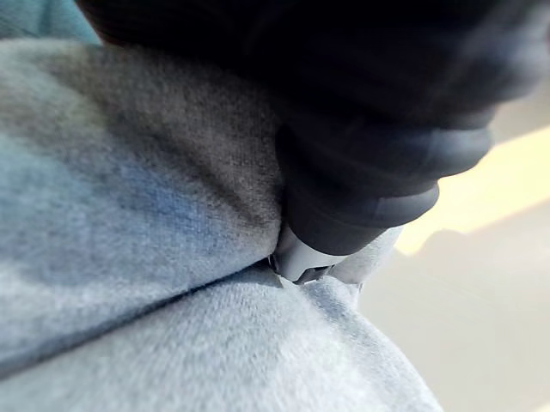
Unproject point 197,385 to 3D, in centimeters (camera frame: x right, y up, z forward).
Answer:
(-2.3, -4.6, 6.9)

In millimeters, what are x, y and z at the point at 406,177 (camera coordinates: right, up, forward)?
(31, 9, 66)

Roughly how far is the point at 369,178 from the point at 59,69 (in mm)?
82

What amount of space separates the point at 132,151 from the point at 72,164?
0.014m

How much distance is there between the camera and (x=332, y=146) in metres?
0.066

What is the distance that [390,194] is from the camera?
0.073m

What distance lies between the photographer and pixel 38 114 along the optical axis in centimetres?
6.1

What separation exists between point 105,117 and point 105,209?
2.5 centimetres

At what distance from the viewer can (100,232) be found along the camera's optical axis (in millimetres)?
65

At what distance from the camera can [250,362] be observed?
0.079 metres

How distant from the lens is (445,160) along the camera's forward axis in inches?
2.38

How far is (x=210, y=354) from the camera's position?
7.6 centimetres

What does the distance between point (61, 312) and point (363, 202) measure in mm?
81

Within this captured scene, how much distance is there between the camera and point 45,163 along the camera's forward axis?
0.061 meters

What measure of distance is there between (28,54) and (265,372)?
0.105 meters

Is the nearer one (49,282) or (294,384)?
(49,282)

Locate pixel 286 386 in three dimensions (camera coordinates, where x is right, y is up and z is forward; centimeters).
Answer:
(0.1, -5.4, 8.1)

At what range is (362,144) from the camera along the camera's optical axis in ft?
0.206

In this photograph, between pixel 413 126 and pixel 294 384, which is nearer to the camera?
pixel 413 126

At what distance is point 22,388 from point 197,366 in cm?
3.7
